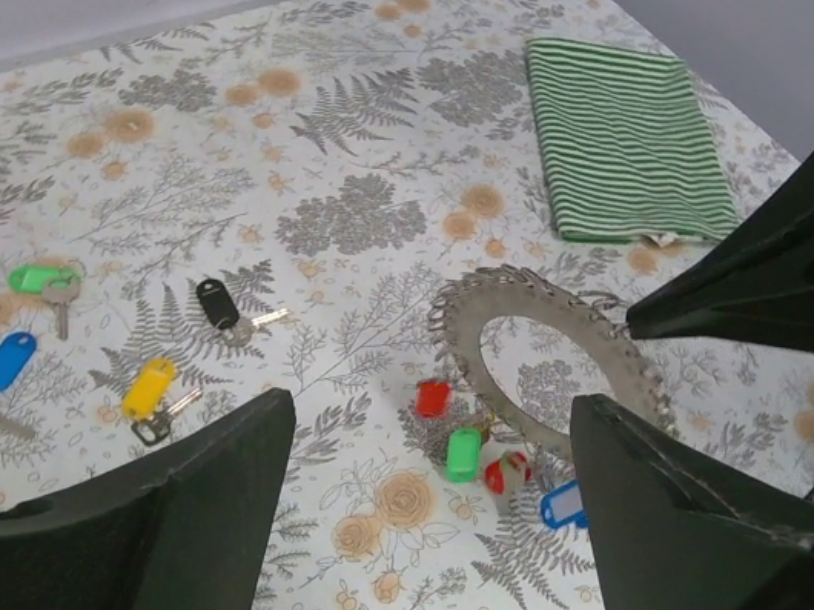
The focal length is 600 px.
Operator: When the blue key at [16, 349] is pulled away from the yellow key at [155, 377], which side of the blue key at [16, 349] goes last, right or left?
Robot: Right
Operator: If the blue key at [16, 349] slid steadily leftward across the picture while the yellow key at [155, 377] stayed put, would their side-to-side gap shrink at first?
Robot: No
